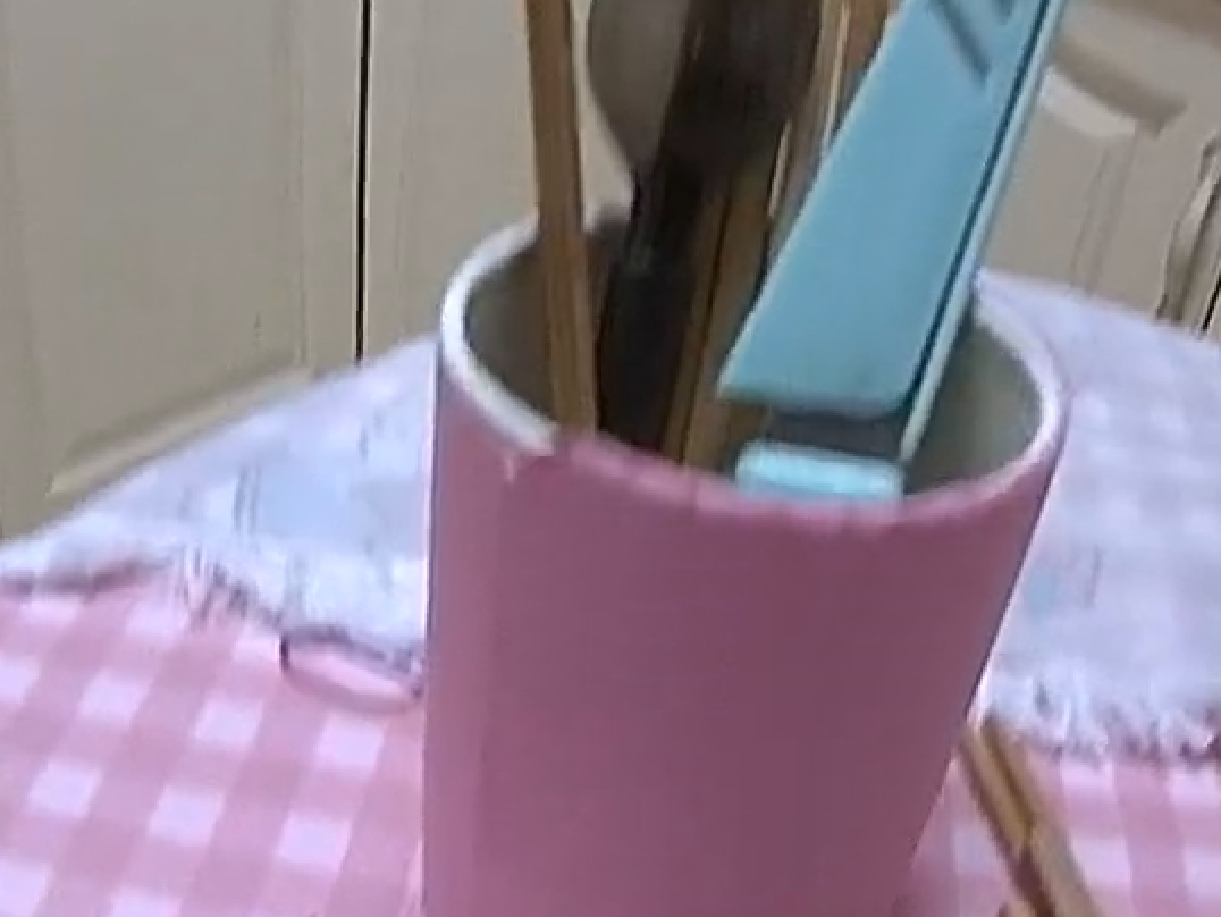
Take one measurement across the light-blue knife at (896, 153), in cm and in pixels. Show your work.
True span ≈ 2.6 cm
Opposite edges: (831, 132), (1004, 190)
Span in the image = √((1004 − 831)² + (190 − 132)²) = 182 px
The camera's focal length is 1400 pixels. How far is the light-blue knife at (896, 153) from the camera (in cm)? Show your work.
Distance from the camera = focal length × true span / span in the image = 1400 × 2.6 / 182 = 20.0 cm
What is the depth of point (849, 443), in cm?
19.7
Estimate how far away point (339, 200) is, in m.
1.317
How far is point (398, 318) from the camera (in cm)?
139.1
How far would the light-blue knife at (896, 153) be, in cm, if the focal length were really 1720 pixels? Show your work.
Distance from the camera = focal length × true span / span in the image = 1720 × 2.6 / 182 = 24.6 cm
